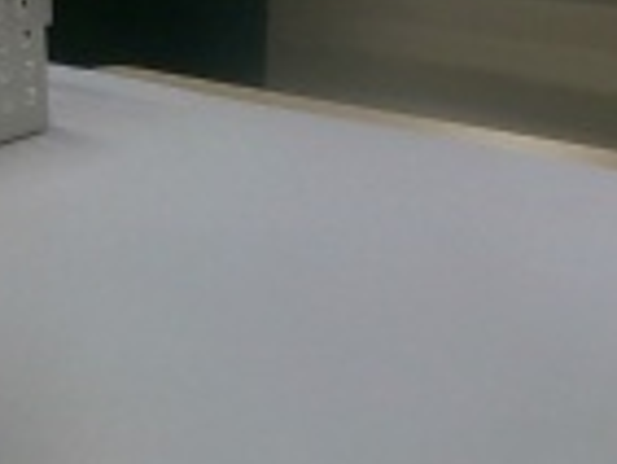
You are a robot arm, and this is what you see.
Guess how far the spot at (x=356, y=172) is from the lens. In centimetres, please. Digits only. 47.6
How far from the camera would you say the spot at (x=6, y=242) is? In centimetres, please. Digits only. 39.3
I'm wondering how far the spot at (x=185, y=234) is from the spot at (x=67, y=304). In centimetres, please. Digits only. 7.5
